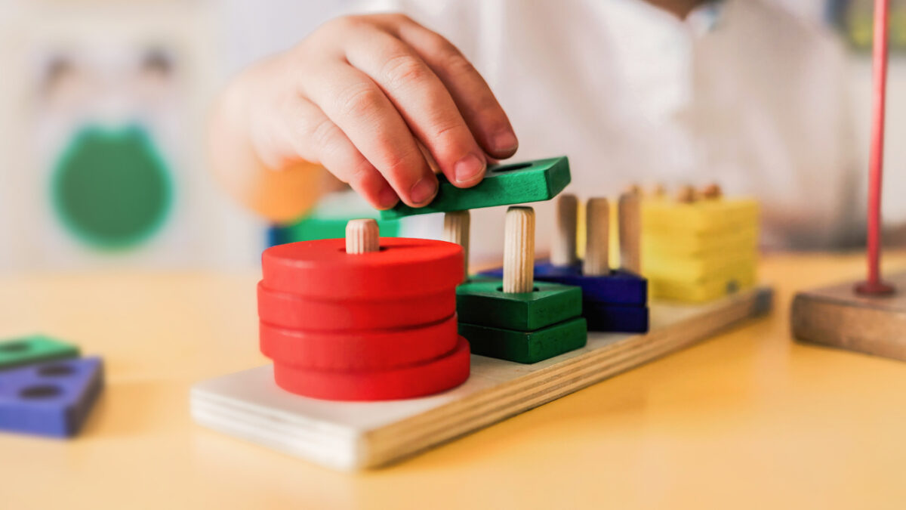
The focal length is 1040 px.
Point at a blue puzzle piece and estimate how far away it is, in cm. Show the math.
Position in the image: (593, 285)
Opposite edges: (481, 272), (646, 292)
Span in the image = √((646 - 481)² + (292 - 272)²) = 166 px
Physical span ≈ 6.3 cm
Distance from the camera = focal length × physical span / span in the image = 1040 × 6.3 / 166 = 39.5 cm
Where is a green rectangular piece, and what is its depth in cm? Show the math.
Position in the image: (497, 189)
Opposite edges: (380, 214), (567, 171)
Span in the image = √((567 - 380)² + (214 - 171)²) = 192 px
Physical span ≈ 6.6 cm
Distance from the camera = focal length × physical span / span in the image = 1040 × 6.6 / 192 = 35.8 cm
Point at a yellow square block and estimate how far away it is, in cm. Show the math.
Position in the image: (697, 215)
Opposite edges: (642, 217), (757, 212)
Span in the image = √((757 - 642)² + (217 - 212)²) = 115 px
Physical span ≈ 5.1 cm
Distance from the camera = focal length × physical span / span in the image = 1040 × 5.1 / 115 = 46.1 cm
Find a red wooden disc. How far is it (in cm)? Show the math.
Position in the image: (379, 380)
Opposite edges: (279, 386), (467, 371)
Span in the image = √((467 - 279)² + (386 - 371)²) = 189 px
Physical span ≈ 5.8 cm
Distance from the camera = focal length × physical span / span in the image = 1040 × 5.8 / 189 = 31.9 cm
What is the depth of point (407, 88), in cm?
38.2
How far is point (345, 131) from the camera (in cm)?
38.6
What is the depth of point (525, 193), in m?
0.354
